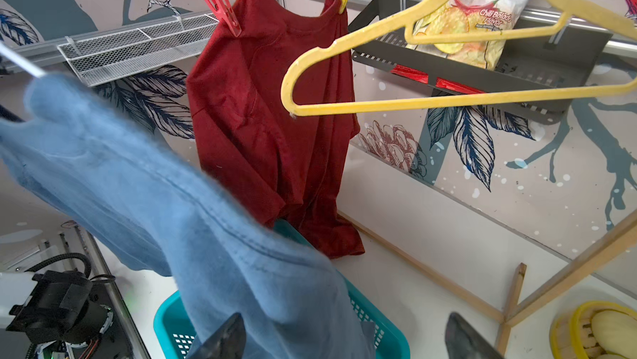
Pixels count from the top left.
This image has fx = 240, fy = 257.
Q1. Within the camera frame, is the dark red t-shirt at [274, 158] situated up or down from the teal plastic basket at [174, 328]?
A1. up

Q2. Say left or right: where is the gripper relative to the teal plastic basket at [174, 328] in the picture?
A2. right

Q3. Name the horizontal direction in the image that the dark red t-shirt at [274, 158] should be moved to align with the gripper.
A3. right

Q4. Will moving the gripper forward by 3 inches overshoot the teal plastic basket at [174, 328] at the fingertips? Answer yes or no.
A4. no

